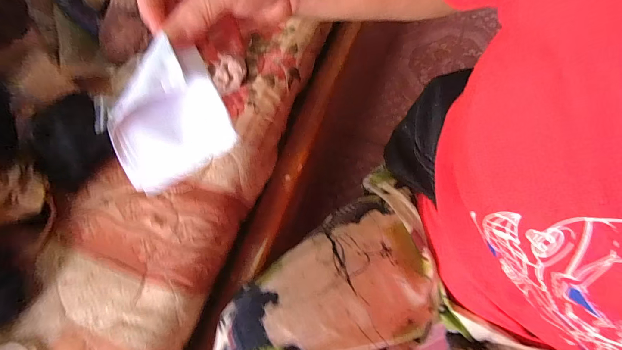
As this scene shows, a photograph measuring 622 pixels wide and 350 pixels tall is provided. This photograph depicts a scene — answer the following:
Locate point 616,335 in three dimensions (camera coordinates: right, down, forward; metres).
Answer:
(0.167, 0.087, 0.173)

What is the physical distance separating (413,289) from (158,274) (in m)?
0.25

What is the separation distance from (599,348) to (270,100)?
329mm

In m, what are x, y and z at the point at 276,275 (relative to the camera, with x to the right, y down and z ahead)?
(-0.032, 0.095, 0.302)

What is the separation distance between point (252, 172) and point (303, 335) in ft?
0.52

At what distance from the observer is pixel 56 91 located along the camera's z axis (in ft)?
1.06

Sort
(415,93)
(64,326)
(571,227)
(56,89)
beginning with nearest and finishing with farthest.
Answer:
1. (571,227)
2. (64,326)
3. (56,89)
4. (415,93)

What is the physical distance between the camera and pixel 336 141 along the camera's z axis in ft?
2.64

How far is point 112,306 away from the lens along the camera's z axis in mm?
268

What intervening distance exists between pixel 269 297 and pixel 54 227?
0.21 m

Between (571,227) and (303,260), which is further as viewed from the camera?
(303,260)

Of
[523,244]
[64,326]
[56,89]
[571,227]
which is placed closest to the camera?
[571,227]

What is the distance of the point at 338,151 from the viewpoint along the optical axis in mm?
803

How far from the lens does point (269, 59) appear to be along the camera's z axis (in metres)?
0.37

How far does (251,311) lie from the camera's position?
0.27 meters

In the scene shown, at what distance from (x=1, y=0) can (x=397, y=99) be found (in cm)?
75.3

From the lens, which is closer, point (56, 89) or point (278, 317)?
point (278, 317)

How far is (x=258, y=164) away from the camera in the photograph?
0.33m

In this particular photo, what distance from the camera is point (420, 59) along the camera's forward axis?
90.3 cm

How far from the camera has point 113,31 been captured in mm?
332

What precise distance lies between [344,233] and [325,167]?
0.46 metres

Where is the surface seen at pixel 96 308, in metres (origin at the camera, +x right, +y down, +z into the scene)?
(-0.181, 0.112, 0.268)

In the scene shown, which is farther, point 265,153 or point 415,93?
point 415,93
